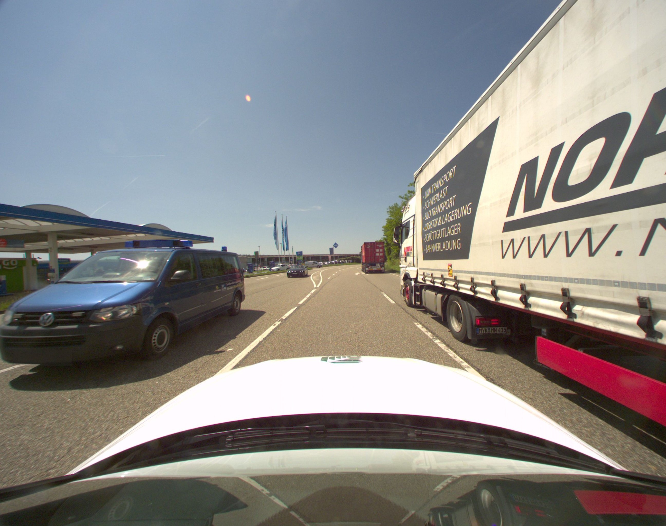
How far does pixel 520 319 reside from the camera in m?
3.66

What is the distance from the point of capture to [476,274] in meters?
3.94

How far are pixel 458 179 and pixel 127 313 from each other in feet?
19.8

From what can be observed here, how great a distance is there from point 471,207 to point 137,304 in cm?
571

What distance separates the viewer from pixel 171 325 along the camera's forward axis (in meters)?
4.48

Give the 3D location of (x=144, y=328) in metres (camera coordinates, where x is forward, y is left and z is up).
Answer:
(4.14, 3.22, -1.10)

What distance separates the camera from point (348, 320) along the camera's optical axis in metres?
6.61

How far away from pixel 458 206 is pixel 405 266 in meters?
4.44

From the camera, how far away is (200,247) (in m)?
6.22

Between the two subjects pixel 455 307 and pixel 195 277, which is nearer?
pixel 455 307

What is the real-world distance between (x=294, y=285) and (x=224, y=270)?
9.82 metres

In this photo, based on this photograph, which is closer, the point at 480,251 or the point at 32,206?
the point at 480,251

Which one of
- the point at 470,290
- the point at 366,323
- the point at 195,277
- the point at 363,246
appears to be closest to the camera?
the point at 470,290

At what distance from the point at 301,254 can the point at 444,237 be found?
48.6 m

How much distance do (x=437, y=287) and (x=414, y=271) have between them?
218 centimetres

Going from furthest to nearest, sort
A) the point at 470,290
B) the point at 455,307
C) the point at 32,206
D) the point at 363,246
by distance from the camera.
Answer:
the point at 363,246, the point at 32,206, the point at 455,307, the point at 470,290

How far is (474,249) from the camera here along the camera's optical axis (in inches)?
153

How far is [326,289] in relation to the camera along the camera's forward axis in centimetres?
1454

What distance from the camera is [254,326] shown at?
6.09 m

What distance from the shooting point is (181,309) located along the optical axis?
4.80m

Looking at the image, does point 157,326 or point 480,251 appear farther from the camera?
point 157,326

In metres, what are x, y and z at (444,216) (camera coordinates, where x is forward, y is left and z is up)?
(4.92, -2.11, 0.87)

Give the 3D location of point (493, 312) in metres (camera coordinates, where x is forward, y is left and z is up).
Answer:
(3.83, -2.40, -0.77)
